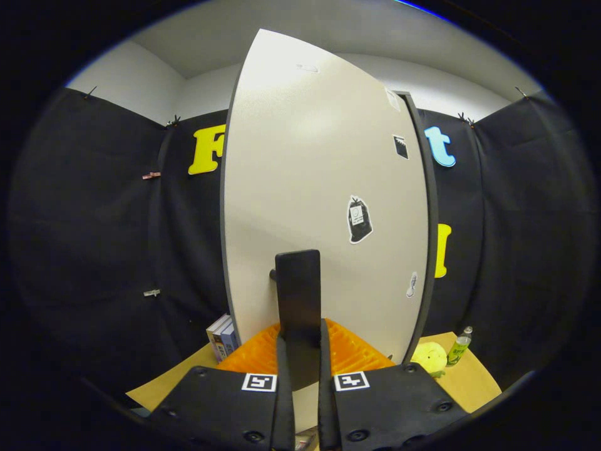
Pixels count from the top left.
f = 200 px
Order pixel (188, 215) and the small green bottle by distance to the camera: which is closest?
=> small green bottle
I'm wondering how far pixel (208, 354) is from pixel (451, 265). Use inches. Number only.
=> 49.8
